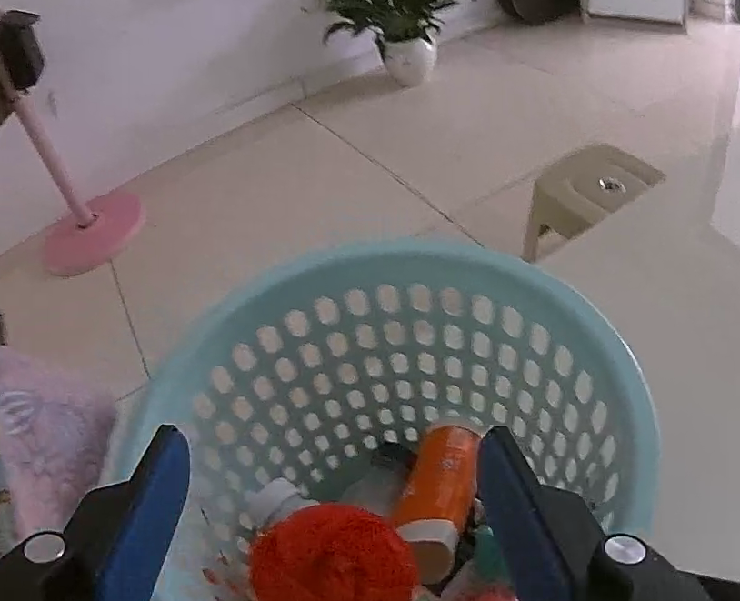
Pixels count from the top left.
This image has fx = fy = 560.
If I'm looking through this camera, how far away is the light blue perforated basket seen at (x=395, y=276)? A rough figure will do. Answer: Roughly 34 centimetres
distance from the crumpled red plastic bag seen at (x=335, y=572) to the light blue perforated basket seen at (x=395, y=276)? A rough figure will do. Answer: Roughly 17 centimetres
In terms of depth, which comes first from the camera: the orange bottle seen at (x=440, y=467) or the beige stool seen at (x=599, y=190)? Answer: The orange bottle
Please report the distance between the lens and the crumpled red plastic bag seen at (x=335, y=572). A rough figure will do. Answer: Roughly 27 centimetres
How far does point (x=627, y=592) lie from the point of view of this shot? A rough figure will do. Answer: Roughly 6 centimetres
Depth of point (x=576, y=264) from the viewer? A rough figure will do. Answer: Roughly 61 centimetres
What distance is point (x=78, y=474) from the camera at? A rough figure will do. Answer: Roughly 26 centimetres
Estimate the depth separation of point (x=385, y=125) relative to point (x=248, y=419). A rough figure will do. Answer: Roughly 132 centimetres
